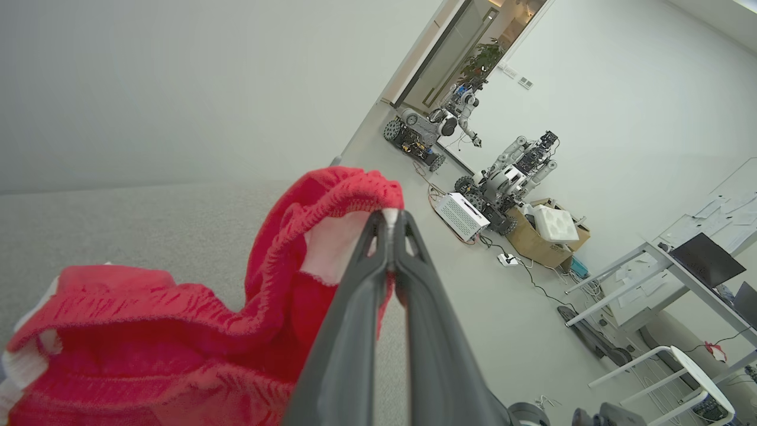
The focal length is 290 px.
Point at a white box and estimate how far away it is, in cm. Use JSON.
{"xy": [463, 218], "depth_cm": 202.8}
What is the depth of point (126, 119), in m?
0.54
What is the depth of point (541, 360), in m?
1.67
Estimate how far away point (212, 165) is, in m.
0.78
